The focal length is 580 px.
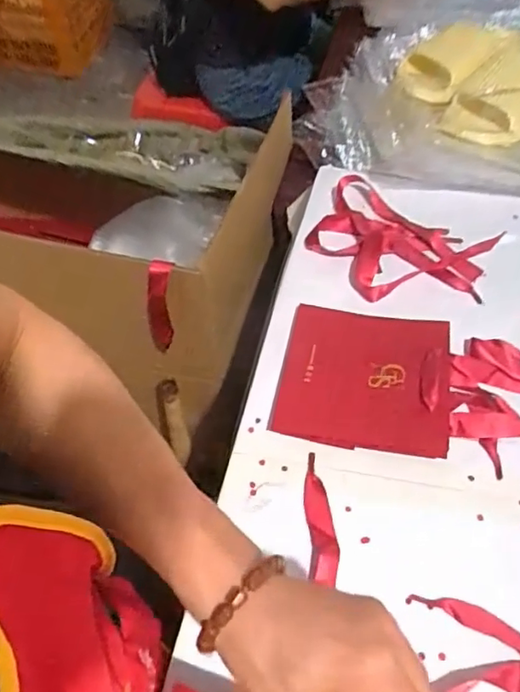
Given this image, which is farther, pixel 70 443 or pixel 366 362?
pixel 366 362

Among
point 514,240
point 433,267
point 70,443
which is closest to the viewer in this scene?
point 70,443

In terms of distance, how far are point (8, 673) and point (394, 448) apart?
1.188ft

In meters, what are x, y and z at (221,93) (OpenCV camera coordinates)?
(-0.091, -0.603, 1.424)

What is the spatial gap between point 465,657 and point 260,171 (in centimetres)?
58.8

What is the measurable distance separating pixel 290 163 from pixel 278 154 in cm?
3.7

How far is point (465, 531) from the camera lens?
1.402ft

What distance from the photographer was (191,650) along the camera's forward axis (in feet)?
1.245

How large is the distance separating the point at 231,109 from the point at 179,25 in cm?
20.8

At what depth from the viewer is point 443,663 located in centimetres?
37.4

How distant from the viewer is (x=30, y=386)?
0.303m

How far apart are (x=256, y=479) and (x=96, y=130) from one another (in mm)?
1076

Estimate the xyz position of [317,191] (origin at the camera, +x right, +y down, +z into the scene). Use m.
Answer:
(0.067, -0.179, 0.683)

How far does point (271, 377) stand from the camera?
0.509m

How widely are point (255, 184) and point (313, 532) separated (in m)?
0.482

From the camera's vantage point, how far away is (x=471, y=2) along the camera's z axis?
107.1 cm

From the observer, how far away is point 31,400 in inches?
11.87

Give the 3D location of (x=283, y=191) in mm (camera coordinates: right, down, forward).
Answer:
(34, -218, 831)

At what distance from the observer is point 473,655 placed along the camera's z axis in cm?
37.4

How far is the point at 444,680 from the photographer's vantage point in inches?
14.28

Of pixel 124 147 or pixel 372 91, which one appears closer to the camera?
pixel 372 91

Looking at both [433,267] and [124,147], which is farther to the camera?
[124,147]

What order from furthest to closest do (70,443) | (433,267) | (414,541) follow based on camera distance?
(433,267) → (414,541) → (70,443)
